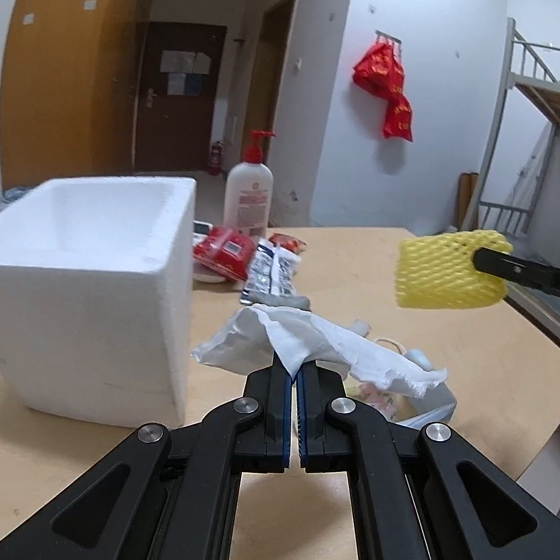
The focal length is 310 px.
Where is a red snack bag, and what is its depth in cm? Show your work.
Position in the image: (227, 252)
Opposite edges: (201, 242), (249, 262)
Size in pixels = √((249 - 201)² + (262 - 242)²) = 52 px
True size ≈ 7.0 cm
Depth = focal length · true size / size in pixels = 310 · 7.0 / 52 = 41.7 cm
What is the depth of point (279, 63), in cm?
214.8
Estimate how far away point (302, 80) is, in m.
1.784
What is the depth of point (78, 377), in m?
0.169
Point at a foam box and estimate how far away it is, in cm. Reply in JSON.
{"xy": [75, 283], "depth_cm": 13.4}
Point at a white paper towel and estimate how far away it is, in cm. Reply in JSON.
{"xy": [244, 346], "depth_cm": 11.2}
